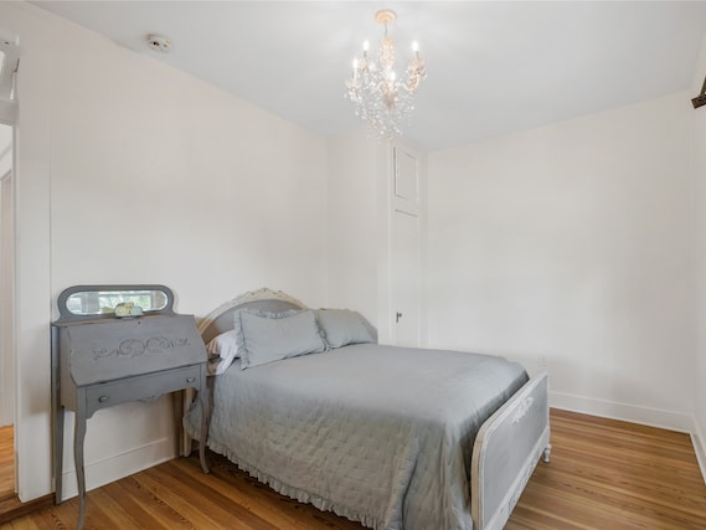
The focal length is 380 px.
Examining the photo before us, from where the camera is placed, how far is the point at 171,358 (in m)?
2.19

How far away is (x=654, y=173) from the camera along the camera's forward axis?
3.12m

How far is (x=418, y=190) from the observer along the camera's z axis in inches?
168

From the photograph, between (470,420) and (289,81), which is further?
(289,81)

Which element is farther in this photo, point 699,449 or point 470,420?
point 699,449

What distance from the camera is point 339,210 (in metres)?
3.95

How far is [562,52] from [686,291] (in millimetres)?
2085

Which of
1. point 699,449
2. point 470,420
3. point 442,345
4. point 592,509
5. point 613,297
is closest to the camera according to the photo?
point 470,420

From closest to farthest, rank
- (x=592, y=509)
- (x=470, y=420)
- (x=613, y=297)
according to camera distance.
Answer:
(x=470, y=420) < (x=592, y=509) < (x=613, y=297)

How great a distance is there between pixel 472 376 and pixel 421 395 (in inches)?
17.0

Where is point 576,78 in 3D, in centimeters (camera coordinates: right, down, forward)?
(167, -139, 283)

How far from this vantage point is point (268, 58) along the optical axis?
2634 mm

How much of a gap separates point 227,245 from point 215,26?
4.90ft

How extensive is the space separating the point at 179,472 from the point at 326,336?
4.27 ft

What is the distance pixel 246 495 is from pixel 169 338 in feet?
3.24

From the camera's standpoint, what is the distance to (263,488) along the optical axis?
2.22 m

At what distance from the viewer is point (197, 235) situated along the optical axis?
287 centimetres

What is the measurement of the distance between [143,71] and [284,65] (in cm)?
94

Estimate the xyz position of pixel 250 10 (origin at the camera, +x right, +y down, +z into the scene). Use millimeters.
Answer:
(-578, -1430, 2163)

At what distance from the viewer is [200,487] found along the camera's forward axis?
2246 millimetres

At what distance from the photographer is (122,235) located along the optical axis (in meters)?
2.46

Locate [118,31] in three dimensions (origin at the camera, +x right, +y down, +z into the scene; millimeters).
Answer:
(-1430, -1424, 2362)

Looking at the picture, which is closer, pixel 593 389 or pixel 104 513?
pixel 104 513
